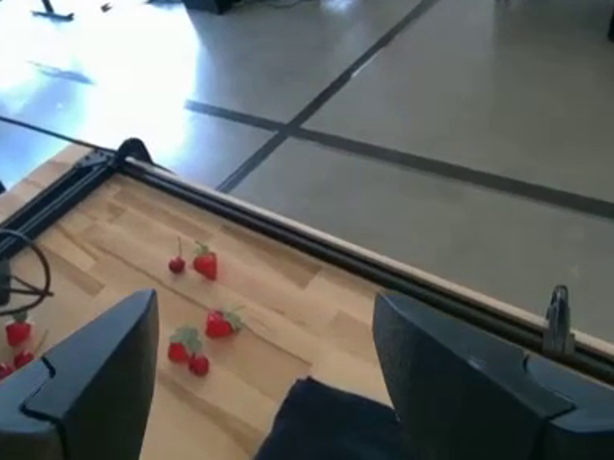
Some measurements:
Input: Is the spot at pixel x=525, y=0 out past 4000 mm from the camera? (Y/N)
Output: N
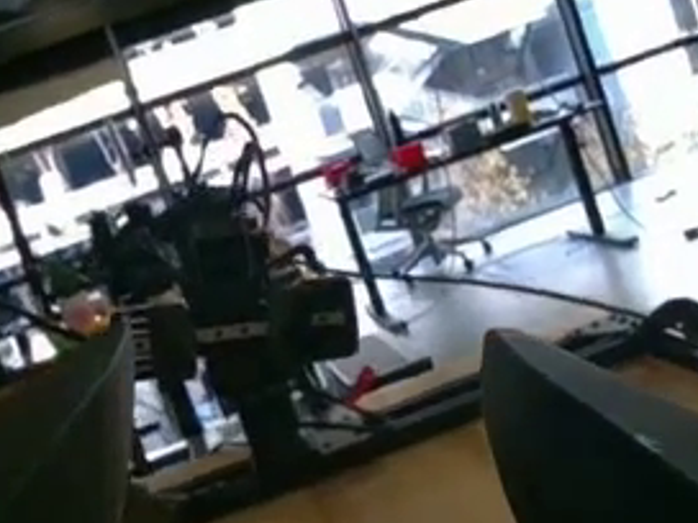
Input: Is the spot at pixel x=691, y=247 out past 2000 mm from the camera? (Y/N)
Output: Y
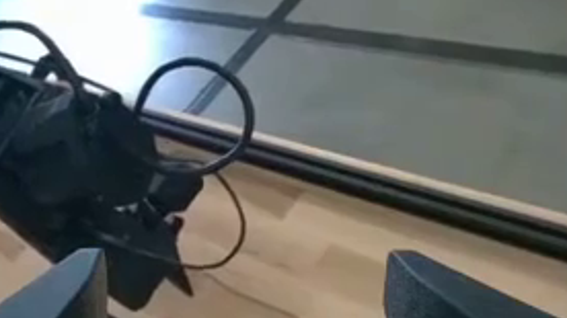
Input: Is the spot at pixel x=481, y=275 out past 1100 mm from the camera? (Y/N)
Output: N
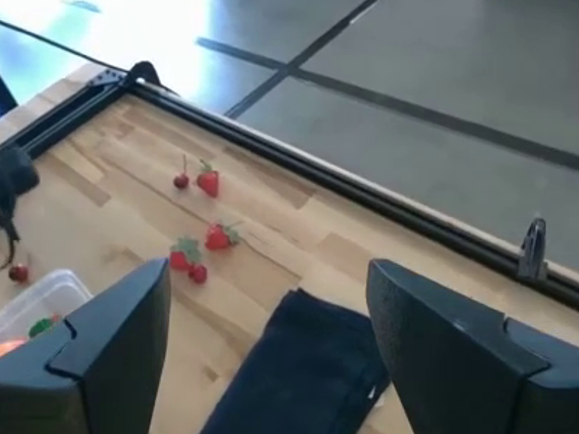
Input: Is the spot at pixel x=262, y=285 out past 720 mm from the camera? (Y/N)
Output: N
